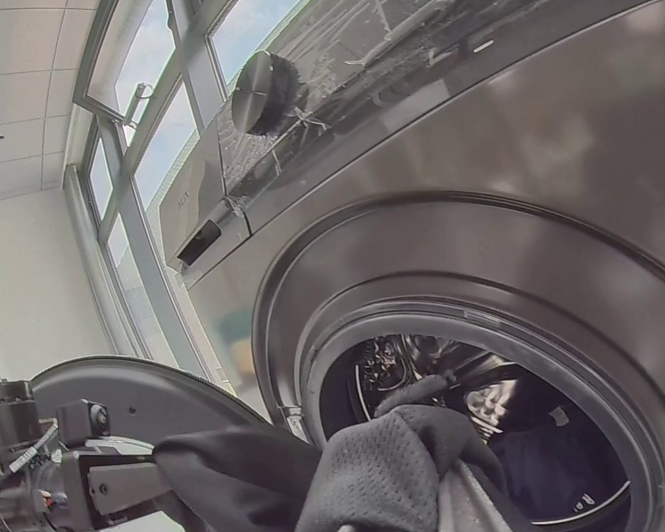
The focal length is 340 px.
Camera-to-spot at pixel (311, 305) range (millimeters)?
282 mm.
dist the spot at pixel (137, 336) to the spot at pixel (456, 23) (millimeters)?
3948 mm.
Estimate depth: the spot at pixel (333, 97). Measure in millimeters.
188 mm.
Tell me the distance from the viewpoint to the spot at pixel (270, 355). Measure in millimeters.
350 mm.
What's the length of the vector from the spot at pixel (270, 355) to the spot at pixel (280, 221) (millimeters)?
153 mm.
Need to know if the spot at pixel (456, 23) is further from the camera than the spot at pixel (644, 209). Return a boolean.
True
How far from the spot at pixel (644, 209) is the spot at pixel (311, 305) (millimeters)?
237 mm.
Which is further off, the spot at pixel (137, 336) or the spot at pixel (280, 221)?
The spot at pixel (137, 336).
